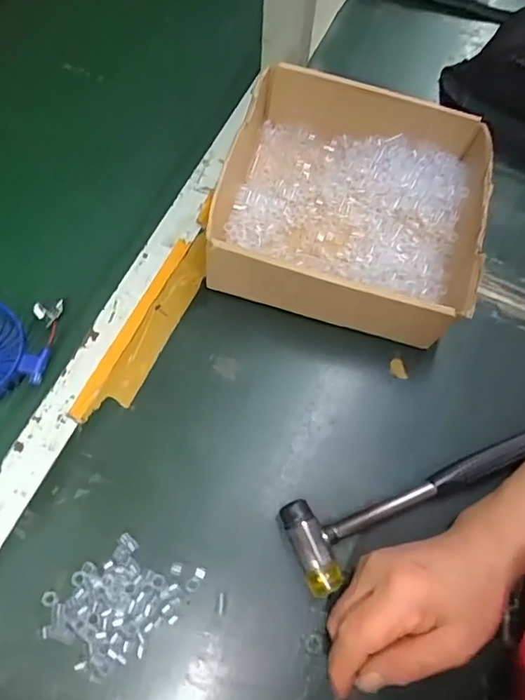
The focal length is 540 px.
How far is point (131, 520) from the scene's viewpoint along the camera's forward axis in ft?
1.254

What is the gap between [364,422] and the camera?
1.411 ft

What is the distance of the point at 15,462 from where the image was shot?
1.314 feet

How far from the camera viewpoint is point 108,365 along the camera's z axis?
42.9cm

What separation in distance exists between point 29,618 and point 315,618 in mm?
190

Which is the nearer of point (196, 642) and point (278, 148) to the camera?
point (196, 642)

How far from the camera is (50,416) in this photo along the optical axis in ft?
1.363

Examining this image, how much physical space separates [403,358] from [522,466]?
12.1cm

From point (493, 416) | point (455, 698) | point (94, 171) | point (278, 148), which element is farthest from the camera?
point (94, 171)

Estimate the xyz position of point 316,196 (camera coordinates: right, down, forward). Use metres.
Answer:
(0.050, -0.141, 0.497)

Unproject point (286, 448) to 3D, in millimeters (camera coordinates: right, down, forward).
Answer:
(18, 76, 417)

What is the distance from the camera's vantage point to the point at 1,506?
38.8 cm

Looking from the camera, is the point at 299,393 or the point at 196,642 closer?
the point at 196,642

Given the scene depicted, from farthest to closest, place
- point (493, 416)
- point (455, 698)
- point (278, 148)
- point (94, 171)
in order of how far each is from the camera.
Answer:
point (94, 171) → point (278, 148) → point (493, 416) → point (455, 698)

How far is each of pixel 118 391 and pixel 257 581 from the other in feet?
0.570

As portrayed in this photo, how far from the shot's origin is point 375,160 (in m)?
0.502

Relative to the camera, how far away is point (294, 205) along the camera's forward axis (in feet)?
1.601

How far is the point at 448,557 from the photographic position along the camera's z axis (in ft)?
1.083

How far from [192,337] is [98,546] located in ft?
0.562

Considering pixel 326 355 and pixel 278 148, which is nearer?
pixel 326 355

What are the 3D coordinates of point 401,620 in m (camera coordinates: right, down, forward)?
(0.080, 0.154, 0.309)

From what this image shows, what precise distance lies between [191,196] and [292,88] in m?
0.132

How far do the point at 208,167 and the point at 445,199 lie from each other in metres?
0.223
